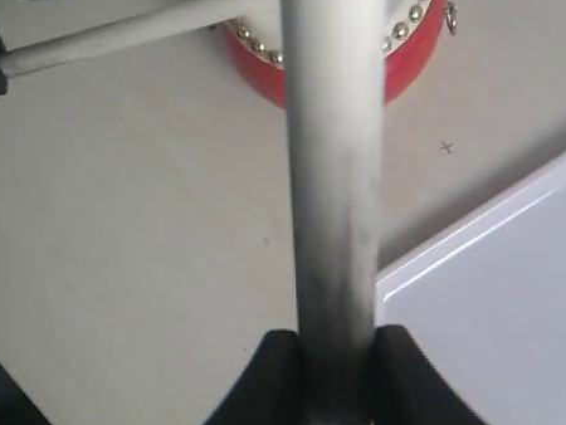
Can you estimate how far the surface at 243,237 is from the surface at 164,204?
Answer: Estimated: 6.0 centimetres.
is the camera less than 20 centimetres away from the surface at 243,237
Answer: No
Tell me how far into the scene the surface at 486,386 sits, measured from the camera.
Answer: Roughly 38.5 centimetres from the viewpoint.
